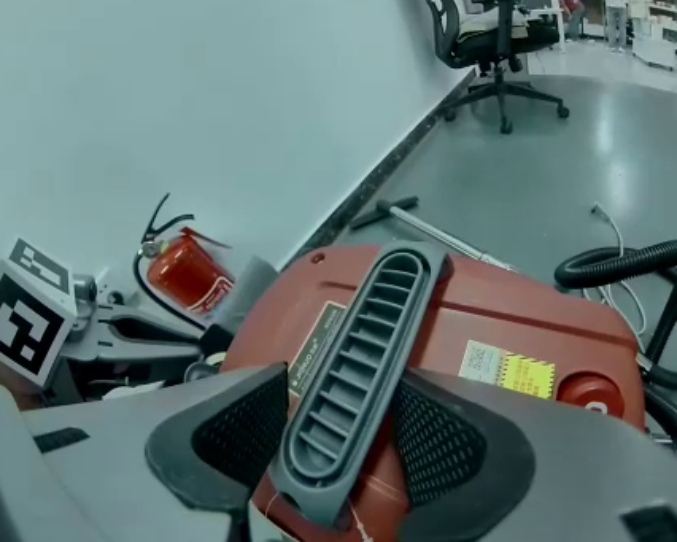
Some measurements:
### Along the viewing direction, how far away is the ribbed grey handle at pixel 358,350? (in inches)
From the lens, the ribbed grey handle at pixel 358,350 is about 3.9 inches away.

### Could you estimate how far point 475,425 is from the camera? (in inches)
In this image, the depth of point 475,425 is roughly 2.4 inches.

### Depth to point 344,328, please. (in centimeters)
Point 344,328 lies at roughly 10.6 centimeters from the camera.

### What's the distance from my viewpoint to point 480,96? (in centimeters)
The distance between the lens and point 480,96 is 100.5 centimeters.

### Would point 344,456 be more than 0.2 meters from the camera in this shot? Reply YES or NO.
NO

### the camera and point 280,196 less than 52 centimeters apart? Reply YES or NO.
NO

